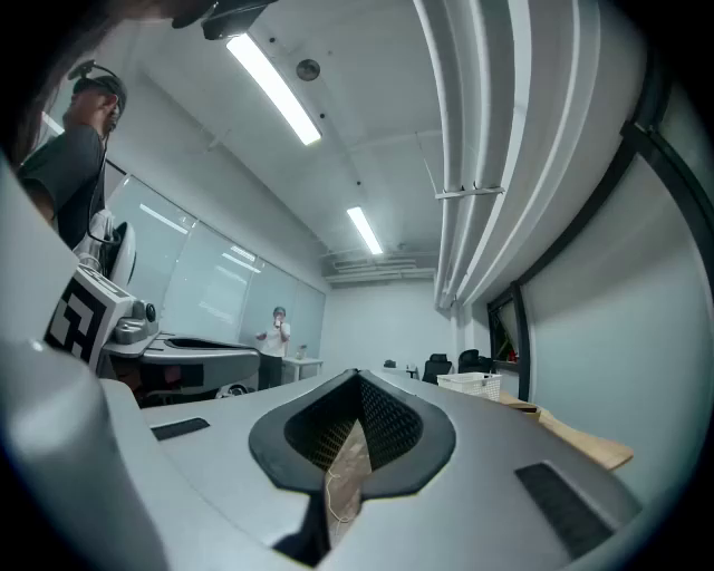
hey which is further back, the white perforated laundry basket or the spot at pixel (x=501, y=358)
the spot at pixel (x=501, y=358)
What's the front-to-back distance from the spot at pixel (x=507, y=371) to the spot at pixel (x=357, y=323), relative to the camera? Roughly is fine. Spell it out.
two hundred forty-five centimetres
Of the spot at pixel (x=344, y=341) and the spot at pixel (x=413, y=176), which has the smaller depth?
the spot at pixel (x=413, y=176)
